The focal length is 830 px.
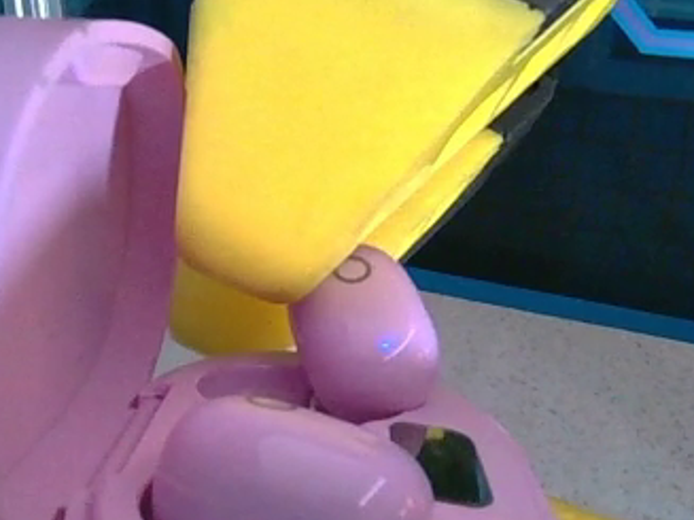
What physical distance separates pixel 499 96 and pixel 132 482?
5.7 cm

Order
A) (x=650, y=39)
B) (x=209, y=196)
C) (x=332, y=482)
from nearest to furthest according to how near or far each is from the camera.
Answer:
(x=332, y=482)
(x=209, y=196)
(x=650, y=39)

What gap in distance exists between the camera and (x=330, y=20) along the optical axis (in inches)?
3.04

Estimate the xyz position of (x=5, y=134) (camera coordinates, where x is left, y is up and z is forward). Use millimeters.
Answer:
(25, 9, 59)

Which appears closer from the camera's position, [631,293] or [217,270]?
[217,270]

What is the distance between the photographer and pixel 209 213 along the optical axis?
0.085 m

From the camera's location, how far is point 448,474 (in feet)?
0.256

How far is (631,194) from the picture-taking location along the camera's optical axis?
2.128 ft

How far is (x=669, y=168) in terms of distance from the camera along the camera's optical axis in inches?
24.83

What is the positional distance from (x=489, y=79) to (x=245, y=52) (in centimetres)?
2.3

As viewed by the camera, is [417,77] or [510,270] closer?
[417,77]

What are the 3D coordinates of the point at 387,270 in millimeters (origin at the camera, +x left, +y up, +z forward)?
(-4, -1, 90)

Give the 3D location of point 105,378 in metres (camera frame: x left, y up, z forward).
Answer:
(0.025, -0.012, 0.084)

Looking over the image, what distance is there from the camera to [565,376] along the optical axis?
1.894 ft

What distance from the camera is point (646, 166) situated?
0.636 m

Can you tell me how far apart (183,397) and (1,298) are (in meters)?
0.028

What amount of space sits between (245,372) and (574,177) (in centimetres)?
60.6

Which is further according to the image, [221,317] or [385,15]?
[221,317]

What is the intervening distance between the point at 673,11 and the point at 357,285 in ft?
1.899

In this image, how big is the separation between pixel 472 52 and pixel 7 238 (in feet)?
0.144

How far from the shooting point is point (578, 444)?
0.510 metres

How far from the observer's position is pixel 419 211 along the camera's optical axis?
0.126 meters

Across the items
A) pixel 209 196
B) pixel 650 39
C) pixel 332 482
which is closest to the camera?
pixel 332 482
